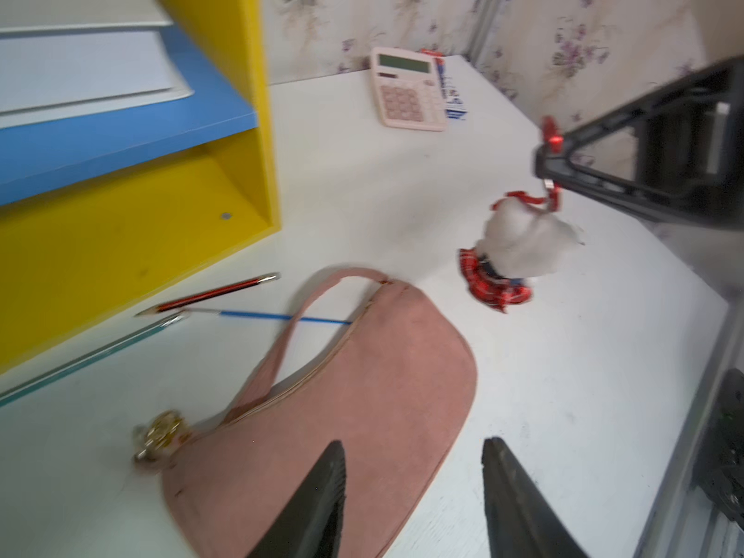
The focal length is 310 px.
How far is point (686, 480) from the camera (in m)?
0.354
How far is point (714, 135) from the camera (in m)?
0.135
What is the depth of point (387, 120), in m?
0.498
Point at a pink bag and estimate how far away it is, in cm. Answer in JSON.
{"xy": [384, 398], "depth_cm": 28.2}
